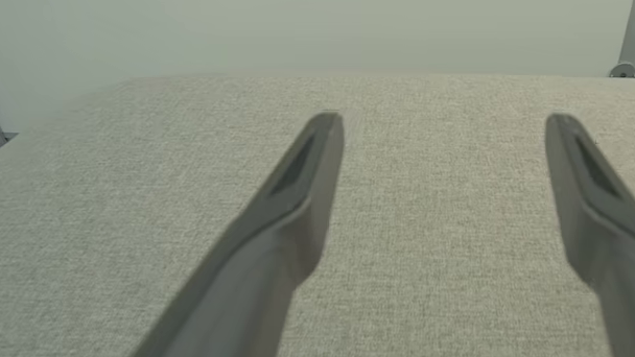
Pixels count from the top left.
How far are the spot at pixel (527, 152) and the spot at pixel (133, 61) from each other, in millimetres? Just about 664 millimetres.
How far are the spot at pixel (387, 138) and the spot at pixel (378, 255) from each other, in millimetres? Just about 96 millimetres.
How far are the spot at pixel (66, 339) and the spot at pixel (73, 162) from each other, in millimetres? Just about 144 millimetres.
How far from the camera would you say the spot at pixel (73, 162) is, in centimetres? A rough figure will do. It's about 36 centimetres away.
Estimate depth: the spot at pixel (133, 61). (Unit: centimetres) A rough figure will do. It's about 80 centimetres away.
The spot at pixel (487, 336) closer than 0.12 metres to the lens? No.
